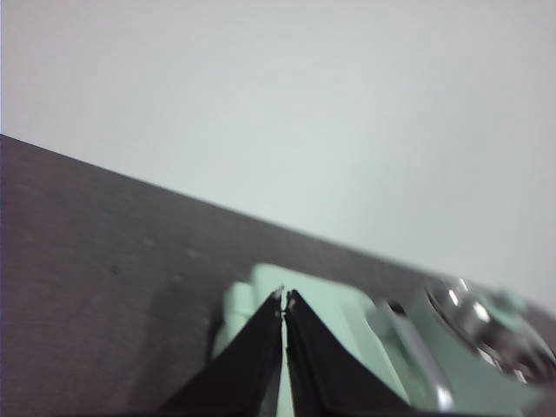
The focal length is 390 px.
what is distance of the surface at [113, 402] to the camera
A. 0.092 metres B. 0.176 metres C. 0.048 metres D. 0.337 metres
D. 0.337 metres
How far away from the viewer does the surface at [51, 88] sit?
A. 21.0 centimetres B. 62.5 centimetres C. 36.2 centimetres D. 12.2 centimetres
B. 62.5 centimetres
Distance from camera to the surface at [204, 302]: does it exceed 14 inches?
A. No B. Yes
B. Yes
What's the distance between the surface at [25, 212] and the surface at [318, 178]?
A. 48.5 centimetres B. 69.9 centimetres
A. 48.5 centimetres
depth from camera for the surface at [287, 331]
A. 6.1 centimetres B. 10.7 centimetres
B. 10.7 centimetres
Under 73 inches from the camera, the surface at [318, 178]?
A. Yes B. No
A. Yes
